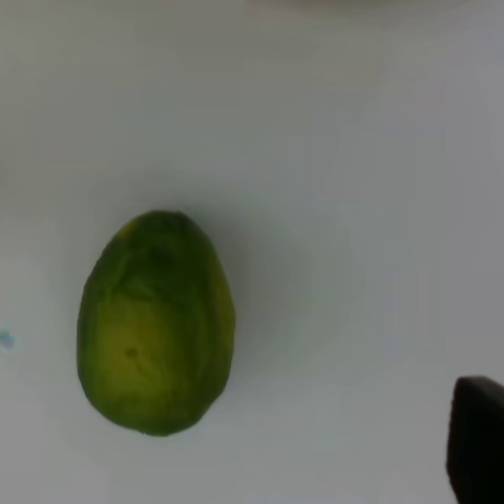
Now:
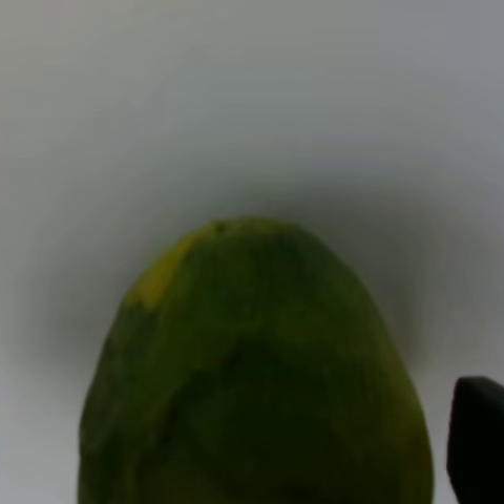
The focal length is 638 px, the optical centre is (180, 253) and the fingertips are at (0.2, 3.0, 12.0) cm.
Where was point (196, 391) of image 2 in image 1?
[133, 263]
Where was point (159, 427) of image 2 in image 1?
[118, 278]
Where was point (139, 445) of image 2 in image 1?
[109, 286]
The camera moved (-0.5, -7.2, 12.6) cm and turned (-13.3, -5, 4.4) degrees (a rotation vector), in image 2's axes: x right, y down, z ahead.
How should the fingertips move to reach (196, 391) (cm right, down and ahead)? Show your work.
Match in image 1: (133, 263)
Lens distortion: small
Without the rotation = (133, 263) rotated by (13.3, 5, -4.4) degrees = (184, 114)
Disparity in y = 114 - 391 = -277 px
Pixels from centre = 114 - 253 = -139 px
Depth = (focal length * move down - pixels from centre * move ahead) / disparity = (638 * (-7.2) - (-139) * 12.6) / (-277) = (-4593.6 - (-1751.4)) / (-277) = -2842.2 / (-277) = 10.3 cm
Right of the camera = (x - centre x) * depth / focal length = (196 - 180) * 10.3 / 638 = 0.3 cm
Down from the camera = (y - centre y) * depth / focal length = (391 - 253) * 10.3 / 638 = 2.2 cm
From the fingertips = (right, down, depth) - fingertips = (0.3, 2.2, 10.3) - (0.2, 3.0, 12.0) = (0.1, -0.8, -1.7) cm
Would closing now pinch that exact spot? maybe
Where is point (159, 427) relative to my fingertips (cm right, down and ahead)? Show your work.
Match in image 1: (118, 278)
Lens distortion: small
Without the rotation = (118, 278) rotated by (13.3, 5, -4.4) degrees = (170, 131)
Disparity in y = 131 - 427 = -296 px
Pixels from centre = 131 - 253 = -122 px
Depth = (focal length * move down - pixels from centre * move ahead) / disparity = (638 * (-7.2) - (-122) * 12.6) / (-296) = (-4593.6 - (-1537.2)) / (-296) = -3056.4 / (-296) = 10.3 cm
Right of the camera = (x - centre x) * depth / focal length = (159 - 180) * 10.3 / 638 = -0.3 cm
Down from the camera = (y - centre y) * depth / focal length = (427 - 253) * 10.3 / 638 = 2.8 cm
From the fingertips = (right, down, depth) - fingertips = (-0.3, 2.8, 10.3) - (0.2, 3.0, 12.0) = (-0.5, -0.2, -1.7) cm
Would closing now pinch that exact spot? yes
